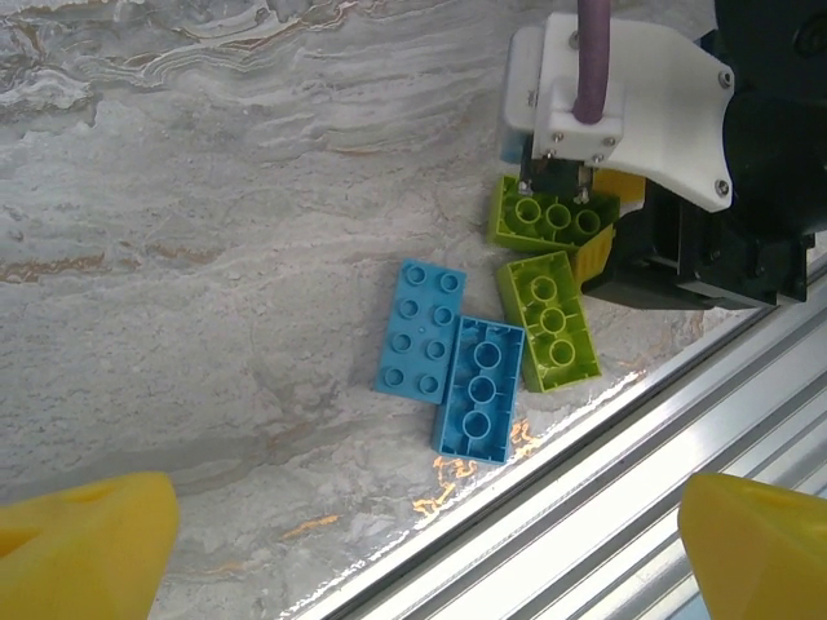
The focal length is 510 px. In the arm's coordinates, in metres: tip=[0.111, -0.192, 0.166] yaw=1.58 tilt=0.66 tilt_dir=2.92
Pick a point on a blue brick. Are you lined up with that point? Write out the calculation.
Blue brick: at (420, 335)
Where the gripper would land if it went straight down: (372, 445)
Offset right in the picture: about 0.020 m
Offset up in the picture: about 0.051 m
Picture right, in the arm's axes = (cos(yaw), sin(yaw)) = (cos(1.58), sin(1.58)) = (-0.009, 1.000)
Picture up, in the arm's axes = (-sin(yaw), cos(yaw)) = (-1.000, -0.009)
Move = offset right * picture right + offset up * picture up = 0.020 * (-0.009, 1.000) + 0.051 * (-1.000, -0.009) = (-0.051, 0.020) m
New position = tip + move = (0.111, -0.192) + (-0.051, 0.020) = (0.060, -0.172) m
Distance to move = sqrt((-0.051)^2 + 0.020^2) = 0.055 m
Lined up (within 0.02 m)? 0.055 >= 0.02, so no
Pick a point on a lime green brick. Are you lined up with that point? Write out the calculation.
Lime green brick: at (538, 289)
Where the gripper would land if it went straight down: (372, 445)
Offset right in the picture: about 0.080 m
Offset up in the picture: about 0.075 m
Picture right, in the arm's axes = (cos(yaw), sin(yaw)) = (cos(1.58), sin(1.58)) = (-0.009, 1.000)
Picture up, in the arm's axes = (-sin(yaw), cos(yaw)) = (-1.000, -0.009)
Move = offset right * picture right + offset up * picture up = 0.080 * (-0.009, 1.000) + 0.075 * (-1.000, -0.009) = (-0.076, 0.079) m
New position = tip + move = (0.111, -0.192) + (-0.076, 0.079) = (0.035, -0.113) m
Distance to move = sqrt((-0.076)^2 + 0.079^2) = 0.110 m
Lined up (within 0.02 m)? 0.110 >= 0.02, so no
